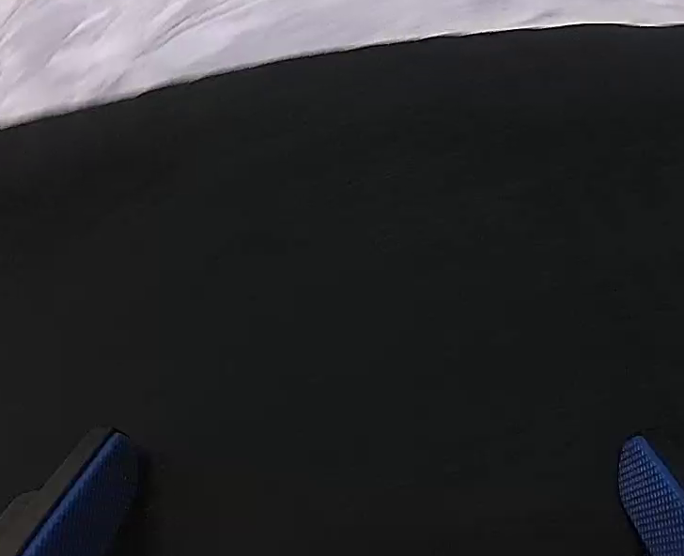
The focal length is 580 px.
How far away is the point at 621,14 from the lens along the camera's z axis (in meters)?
0.15

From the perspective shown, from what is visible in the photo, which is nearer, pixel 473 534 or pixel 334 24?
pixel 473 534

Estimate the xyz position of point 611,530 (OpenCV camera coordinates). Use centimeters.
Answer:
(5.0, 4.8, 9.3)

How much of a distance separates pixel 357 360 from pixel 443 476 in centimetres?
2.8

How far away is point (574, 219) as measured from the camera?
0.12 m

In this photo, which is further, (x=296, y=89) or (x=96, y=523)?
(x=296, y=89)

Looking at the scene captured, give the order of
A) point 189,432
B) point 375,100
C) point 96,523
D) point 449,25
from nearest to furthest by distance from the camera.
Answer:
1. point 96,523
2. point 189,432
3. point 375,100
4. point 449,25

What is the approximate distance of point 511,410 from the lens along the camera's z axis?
0.11m

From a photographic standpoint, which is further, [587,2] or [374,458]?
[587,2]

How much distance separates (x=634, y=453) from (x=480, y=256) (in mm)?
51

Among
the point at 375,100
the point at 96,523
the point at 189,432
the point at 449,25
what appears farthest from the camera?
the point at 449,25

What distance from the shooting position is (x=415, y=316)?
0.12 metres

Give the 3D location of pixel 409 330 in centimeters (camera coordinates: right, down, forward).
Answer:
(1.3, 1.0, 11.5)

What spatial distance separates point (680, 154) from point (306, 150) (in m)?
0.09

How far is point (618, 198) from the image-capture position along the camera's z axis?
0.383ft

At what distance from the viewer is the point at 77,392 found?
0.12 m

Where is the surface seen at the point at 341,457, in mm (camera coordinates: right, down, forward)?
(0, 34, 107)

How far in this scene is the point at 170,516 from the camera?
0.11 metres

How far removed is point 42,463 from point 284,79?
4.30 inches

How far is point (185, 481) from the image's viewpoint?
10.8 cm

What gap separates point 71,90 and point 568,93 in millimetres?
164

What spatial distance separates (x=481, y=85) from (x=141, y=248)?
0.09 metres

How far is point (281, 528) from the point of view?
0.340ft
